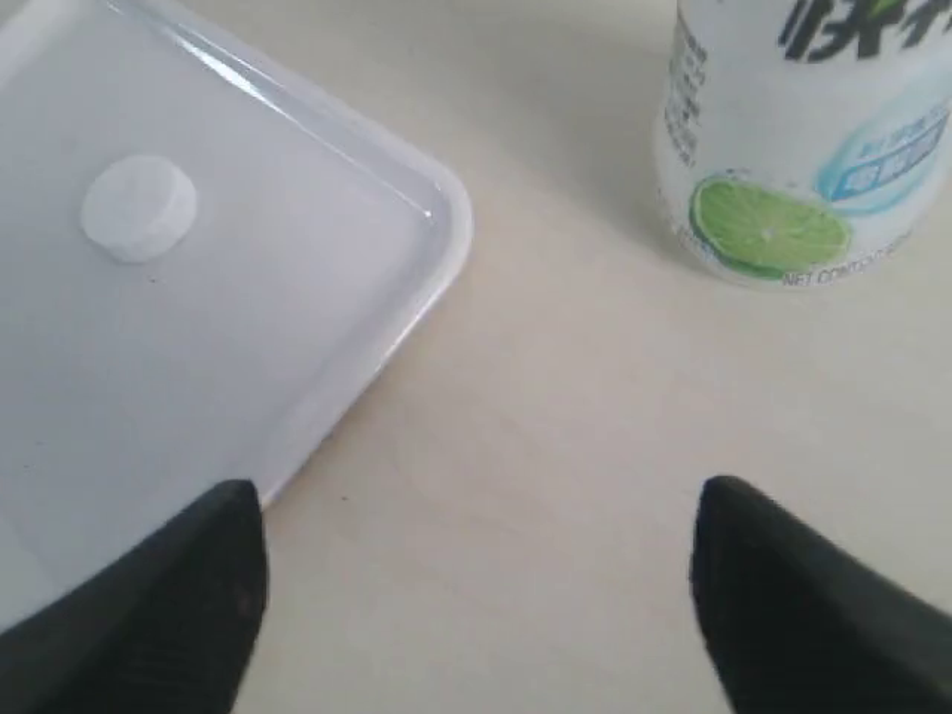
Q1. Would a 7 centimeters slot accommodate the cap widthwise? Return JSON.
A1. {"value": true}

Q2. Depth of the cap from the viewer? [cm] Round it. Return JSON.
A2. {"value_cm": 27}

